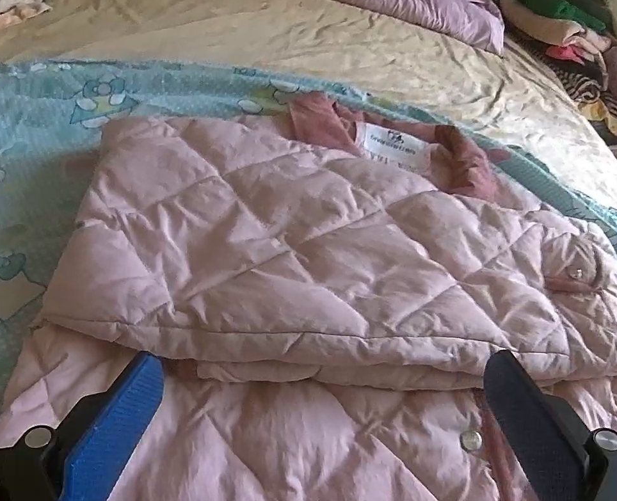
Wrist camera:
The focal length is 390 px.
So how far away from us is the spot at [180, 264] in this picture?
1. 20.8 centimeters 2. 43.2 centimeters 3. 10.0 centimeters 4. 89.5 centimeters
1
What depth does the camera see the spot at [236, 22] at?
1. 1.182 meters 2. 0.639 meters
2
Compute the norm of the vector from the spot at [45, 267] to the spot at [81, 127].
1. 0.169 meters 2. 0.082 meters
1
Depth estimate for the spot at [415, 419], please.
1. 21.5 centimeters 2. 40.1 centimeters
1
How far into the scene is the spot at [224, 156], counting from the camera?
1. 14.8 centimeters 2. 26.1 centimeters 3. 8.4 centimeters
2
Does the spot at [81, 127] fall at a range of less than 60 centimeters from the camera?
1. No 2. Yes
2
